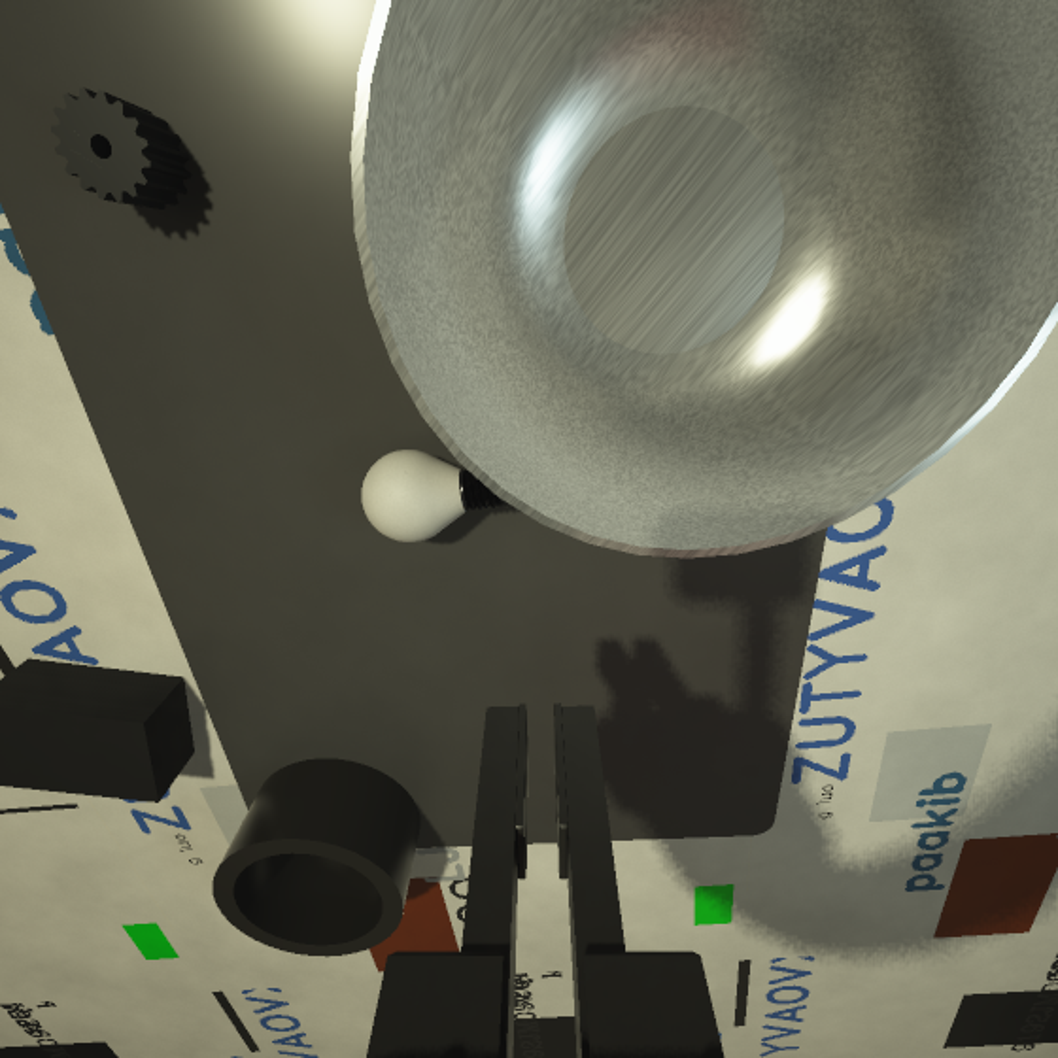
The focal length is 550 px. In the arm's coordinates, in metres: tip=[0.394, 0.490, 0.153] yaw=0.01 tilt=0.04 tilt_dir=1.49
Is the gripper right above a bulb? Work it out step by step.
Bulb: at (420, 495)
Spot straight below the gripper: (537, 526)
Gap right in the picture ≈ -0.043 m
Gap up in the picture ≈ 0.029 m
Picture right, in the arm's axes = (cos(yaw), sin(yaw)) = (cos(0.01), sin(0.01)) = (1.000, 0.010)
Picture up, in the arm's axes = (-sin(yaw), cos(yaw)) = (-0.010, 1.000)
Move = gap right × picture right + gap up × picture up = -0.043 × (1.000, 0.010) + 0.029 × (-0.010, 1.000) = (-0.043, 0.029) m
Goal = tip + move = (0.394, 0.490) + (-0.043, 0.029) = (0.351, 0.519) m
Distance to move = √((-0.043)² + 0.029²) = 0.052 m
Lined up (within 0.02 m)? 0.052 ≥ 0.02, so no
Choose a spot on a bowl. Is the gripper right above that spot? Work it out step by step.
Bowl: at (707, 248)
Spot straight below the gripper: (537, 526)
Gap right in the picture ≈ 0.063 m
Gap up in the picture ≈ 0.109 m
Picture right, in the arm's axes = (cos(yaw), sin(yaw)) = (cos(0.01), sin(0.01)) = (1.000, 0.010)
Picture up, in the arm's axes = (-sin(yaw), cos(yaw)) = (-0.010, 1.000)
Move = gap right × picture right + gap up × picture up = 0.063 × (1.000, 0.010) + 0.109 × (-0.010, 1.000) = (0.062, 0.110) m
Goal = tip + move = (0.394, 0.490) + (0.062, 0.110) = (0.456, 0.600) m
Distance to move = √(0.062² + 0.110²) = 0.126 m
Lined up (within 0.02 m)? 0.126 ≥ 0.02, so no
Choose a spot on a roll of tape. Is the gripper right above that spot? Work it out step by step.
Roll of tape: at (318, 888)
Spot straight below the gripper: (537, 526)
Gap right in the picture ≈ -0.133 m
Gap up in the picture ≈ -0.223 m
Picture right, in the arm's axes = (cos(yaw), sin(yaw)) = (cos(0.01), sin(0.01)) = (1.000, 0.010)
Picture up, in the arm's axes = (-sin(yaw), cos(yaw)) = (-0.010, 1.000)
Move = gap right × picture right + gap up × picture up = -0.133 × (1.000, 0.010) + (-0.223) × (-0.010, 1.000) = (-0.131, -0.224) m
Goal = tip + move = (0.394, 0.490) + (-0.131, -0.224) = (0.263, 0.266) m
Distance to move = √((-0.131)² + (-0.224)²) = 0.259 m
Lined up (within 0.02 m)? 0.259 ≥ 0.02, so no
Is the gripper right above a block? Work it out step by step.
Block: at (93, 730)
Spot straight below the gripper: (537, 526)
Gap right in the picture ≈ -0.208 m
Gap up in the picture ≈ -0.085 m
Picture right, in the arm's axes = (cos(yaw), sin(yaw)) = (cos(0.01), sin(0.01)) = (1.000, 0.010)
Picture up, in the arm's axes = (-sin(yaw), cos(yaw)) = (-0.010, 1.000)
Move = gap right × picture right + gap up × picture up = -0.208 × (1.000, 0.010) + (-0.085) × (-0.010, 1.000) = (-0.207, -0.087) m
Goal = tip + move = (0.394, 0.490) + (-0.207, -0.087) = (0.187, 0.403) m
Distance to move = √((-0.207)² + (-0.087)²) = 0.225 m
Lined up (within 0.02 m)? 0.225 ≥ 0.02, so no
